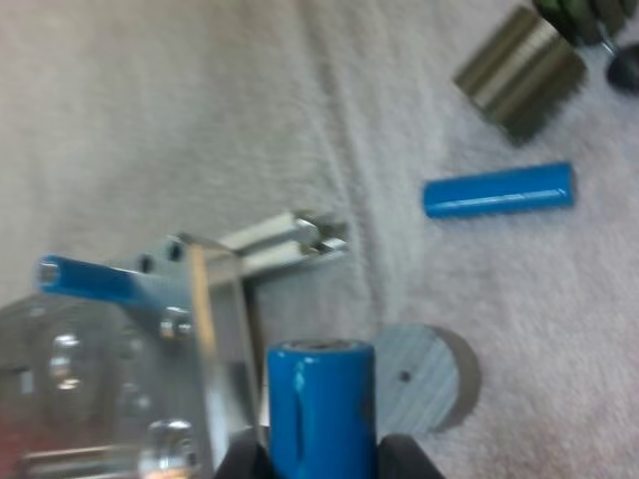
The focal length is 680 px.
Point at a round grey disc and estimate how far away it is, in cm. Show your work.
Position in the image: (426, 364)
Opposite edges: (426, 326), (428, 432)
Apparent size = √((428 − 426)² + (432 − 326)²) = 106 px
Real size ≈ 4.5 cm
Depth = focal length × real size / apparent size = 680 × 4.5 / 106 = 28.9 cm
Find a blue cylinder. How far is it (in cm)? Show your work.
Position in the image: (321, 381)
Opposite edges: (271, 440), (375, 438)
Apparent size = √((375 − 271)² + (440 − 438)²) = 104 px
Real size ≈ 1.4 cm
Depth = focal length × real size / apparent size = 680 × 1.4 / 104 = 9.2 cm
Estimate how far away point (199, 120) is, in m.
0.425
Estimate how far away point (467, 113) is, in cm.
32.7
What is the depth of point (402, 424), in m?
0.299
